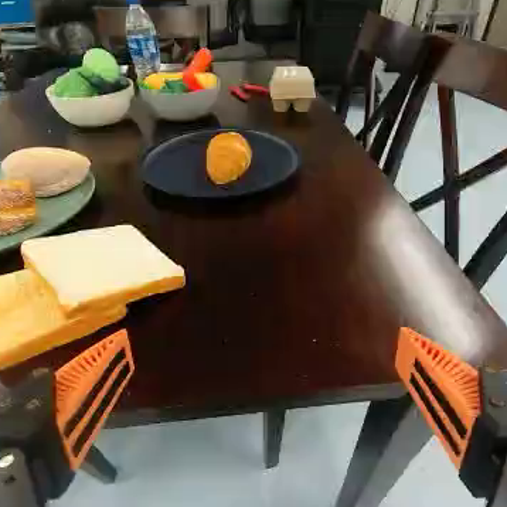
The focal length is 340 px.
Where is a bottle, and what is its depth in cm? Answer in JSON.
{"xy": [142, 40], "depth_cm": 63.5}
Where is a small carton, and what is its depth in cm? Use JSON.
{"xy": [292, 89], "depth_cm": 71.0}
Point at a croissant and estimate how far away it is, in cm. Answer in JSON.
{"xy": [228, 159], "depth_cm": 49.2}
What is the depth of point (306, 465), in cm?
85.5
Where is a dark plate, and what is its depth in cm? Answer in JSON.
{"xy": [167, 184], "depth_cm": 49.1}
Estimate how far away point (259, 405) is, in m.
0.253
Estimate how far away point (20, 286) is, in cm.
30.8
